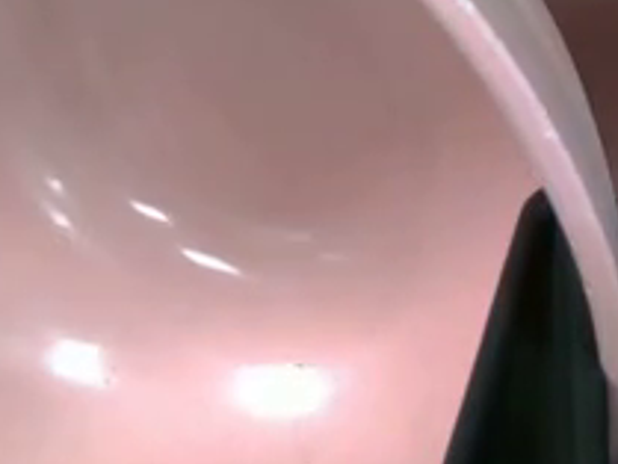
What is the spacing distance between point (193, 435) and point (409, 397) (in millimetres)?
44

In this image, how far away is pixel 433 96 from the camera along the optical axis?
0.137 meters

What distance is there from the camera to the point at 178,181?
17.1cm

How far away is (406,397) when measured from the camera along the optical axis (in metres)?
0.153

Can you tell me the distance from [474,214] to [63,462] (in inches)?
3.41

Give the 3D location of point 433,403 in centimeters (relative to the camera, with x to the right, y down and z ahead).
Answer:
(1.9, 2.6, 14.7)

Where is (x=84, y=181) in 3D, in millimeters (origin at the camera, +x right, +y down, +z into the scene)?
(-36, -8, 175)

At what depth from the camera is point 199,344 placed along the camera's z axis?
0.178 m

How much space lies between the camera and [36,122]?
0.560 feet

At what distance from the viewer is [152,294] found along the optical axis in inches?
7.06

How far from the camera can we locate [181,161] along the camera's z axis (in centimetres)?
16.9

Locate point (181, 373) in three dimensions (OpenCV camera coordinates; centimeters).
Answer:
(-2.1, 2.5, 17.9)

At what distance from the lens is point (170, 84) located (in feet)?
0.529

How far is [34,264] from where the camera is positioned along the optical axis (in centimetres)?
18.0
